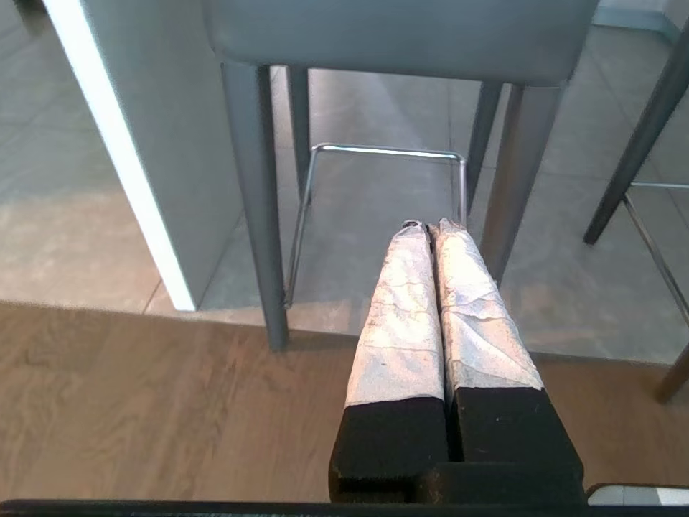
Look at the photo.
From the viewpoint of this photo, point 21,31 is 70.7 in away.
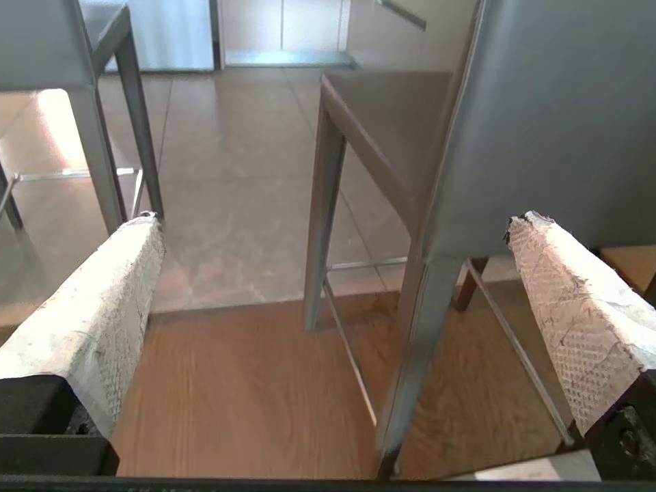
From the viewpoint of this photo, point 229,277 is 43.1 in away.
